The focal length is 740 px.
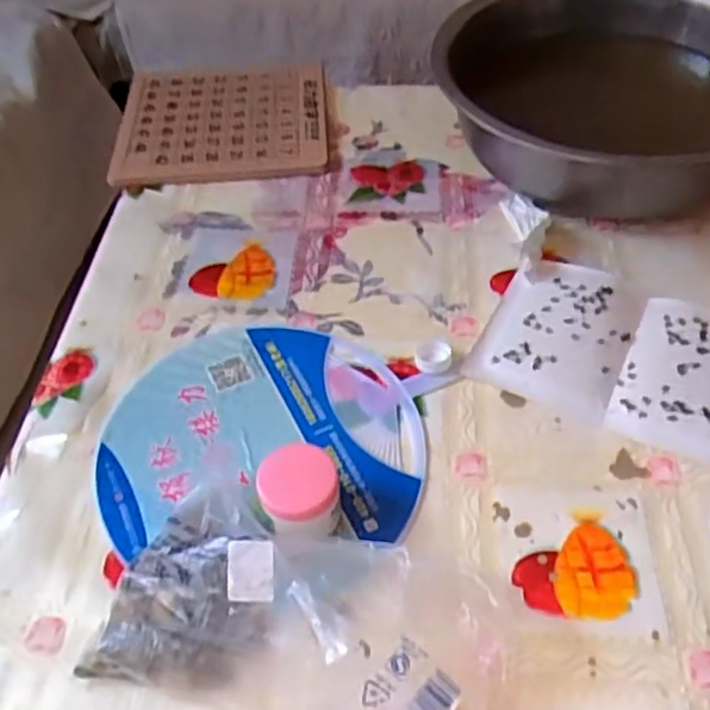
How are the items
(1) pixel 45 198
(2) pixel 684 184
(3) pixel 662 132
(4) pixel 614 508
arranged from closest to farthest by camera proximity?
1. (4) pixel 614 508
2. (2) pixel 684 184
3. (3) pixel 662 132
4. (1) pixel 45 198

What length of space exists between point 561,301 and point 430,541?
0.271 m

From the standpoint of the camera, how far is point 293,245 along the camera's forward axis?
0.776 m

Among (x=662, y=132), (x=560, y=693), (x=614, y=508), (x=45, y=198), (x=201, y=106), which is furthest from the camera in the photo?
(x=45, y=198)

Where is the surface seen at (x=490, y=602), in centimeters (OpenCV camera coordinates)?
(8.7, 15.9, 47.7)

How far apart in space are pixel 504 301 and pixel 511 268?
0.058m

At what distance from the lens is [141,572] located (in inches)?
20.45

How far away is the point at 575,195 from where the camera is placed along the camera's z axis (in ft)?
2.392

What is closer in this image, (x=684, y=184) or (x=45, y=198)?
(x=684, y=184)

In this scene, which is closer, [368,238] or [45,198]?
[368,238]

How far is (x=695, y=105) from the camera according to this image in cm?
107.9

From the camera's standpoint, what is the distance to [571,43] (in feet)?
3.164

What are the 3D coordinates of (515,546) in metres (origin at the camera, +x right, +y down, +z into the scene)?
(0.119, 0.142, 0.548)

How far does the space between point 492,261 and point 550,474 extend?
0.801 feet

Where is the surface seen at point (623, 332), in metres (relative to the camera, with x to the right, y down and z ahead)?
(0.242, -0.020, 0.666)

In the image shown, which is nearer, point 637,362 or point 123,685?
point 123,685

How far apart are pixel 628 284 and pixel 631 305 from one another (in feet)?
0.098

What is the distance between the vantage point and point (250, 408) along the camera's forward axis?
63.6cm

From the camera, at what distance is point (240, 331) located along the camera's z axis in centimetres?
69.5

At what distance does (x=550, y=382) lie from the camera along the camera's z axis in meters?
0.636

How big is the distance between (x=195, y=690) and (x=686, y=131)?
103.3 centimetres

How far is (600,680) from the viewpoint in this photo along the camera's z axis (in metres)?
0.481

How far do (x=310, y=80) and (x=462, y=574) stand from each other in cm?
72.6
